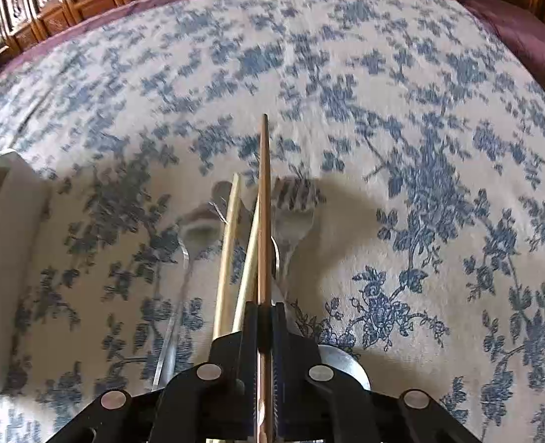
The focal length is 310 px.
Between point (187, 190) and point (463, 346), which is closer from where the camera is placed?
point (463, 346)

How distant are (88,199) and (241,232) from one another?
139 millimetres

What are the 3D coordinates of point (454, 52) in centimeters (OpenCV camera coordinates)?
(21.9, -20.6, 27.8)

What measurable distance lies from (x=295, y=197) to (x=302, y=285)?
5.8 cm

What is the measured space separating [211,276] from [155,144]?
5.18 inches

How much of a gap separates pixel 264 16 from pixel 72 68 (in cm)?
31.3

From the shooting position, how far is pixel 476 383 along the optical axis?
0.409ft

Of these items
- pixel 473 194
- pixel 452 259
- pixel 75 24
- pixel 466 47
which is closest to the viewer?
pixel 452 259

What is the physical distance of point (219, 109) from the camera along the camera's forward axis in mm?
250

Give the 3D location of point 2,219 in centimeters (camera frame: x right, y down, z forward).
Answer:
(-20.9, -0.5, 16.9)

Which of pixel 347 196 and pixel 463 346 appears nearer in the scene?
pixel 463 346

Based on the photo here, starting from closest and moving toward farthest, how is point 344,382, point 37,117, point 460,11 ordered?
point 344,382
point 37,117
point 460,11

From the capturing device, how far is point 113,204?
0.698 feet

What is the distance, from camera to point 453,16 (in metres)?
0.339

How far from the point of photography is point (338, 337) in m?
0.151

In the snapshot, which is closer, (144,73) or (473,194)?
(473,194)

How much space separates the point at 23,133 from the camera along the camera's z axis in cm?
30.3

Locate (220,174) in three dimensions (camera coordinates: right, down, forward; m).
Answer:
(-0.037, -0.033, 0.213)

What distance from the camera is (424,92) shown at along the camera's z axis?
240mm

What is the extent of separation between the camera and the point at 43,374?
150mm

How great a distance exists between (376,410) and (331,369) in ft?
0.061

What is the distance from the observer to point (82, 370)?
15.1 centimetres

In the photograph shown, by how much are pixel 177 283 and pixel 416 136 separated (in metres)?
0.202
